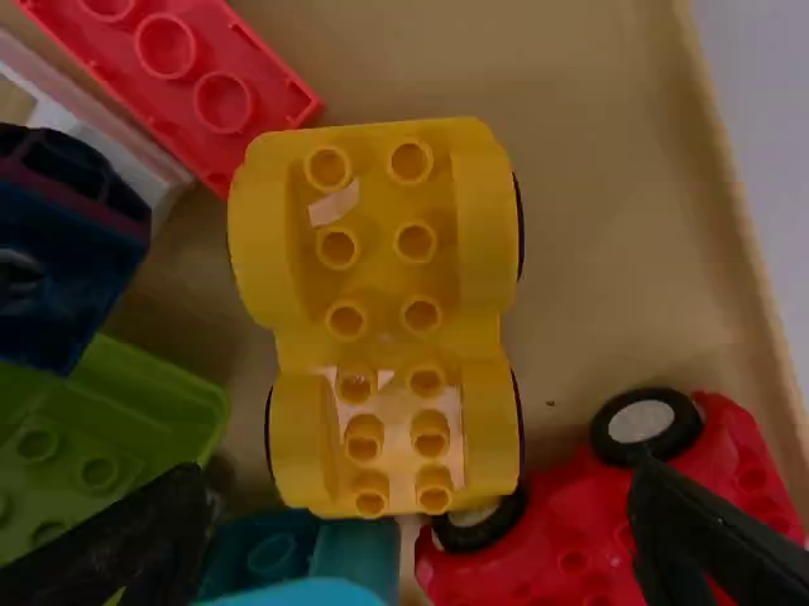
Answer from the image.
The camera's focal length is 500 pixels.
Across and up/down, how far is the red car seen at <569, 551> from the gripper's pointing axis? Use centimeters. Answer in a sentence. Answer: To center the red car seen at <569, 551> on the tool axis, the gripper moves 3.8 centimetres to the right and 3.5 centimetres down.
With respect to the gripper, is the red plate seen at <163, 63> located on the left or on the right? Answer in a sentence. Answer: The answer is left.
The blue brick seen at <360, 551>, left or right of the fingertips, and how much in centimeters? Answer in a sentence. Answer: I'd say 1.5 centimetres to the left.
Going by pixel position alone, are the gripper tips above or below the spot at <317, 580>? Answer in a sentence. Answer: The gripper tips appear above the spot at <317, 580> in the image.
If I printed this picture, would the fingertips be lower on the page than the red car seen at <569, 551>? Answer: Nope.
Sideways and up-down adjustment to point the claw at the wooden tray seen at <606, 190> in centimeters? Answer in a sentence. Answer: Go 4.8 centimetres to the right and 4.5 centimetres up.
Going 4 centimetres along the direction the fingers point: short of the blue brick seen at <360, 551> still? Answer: Nope.
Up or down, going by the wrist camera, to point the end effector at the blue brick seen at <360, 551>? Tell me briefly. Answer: Needs to go down.
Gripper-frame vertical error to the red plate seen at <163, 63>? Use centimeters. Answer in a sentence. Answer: In the gripper's own frame, the vertical correction needed to align with the red plate seen at <163, 63> is 7.4 centimetres up.
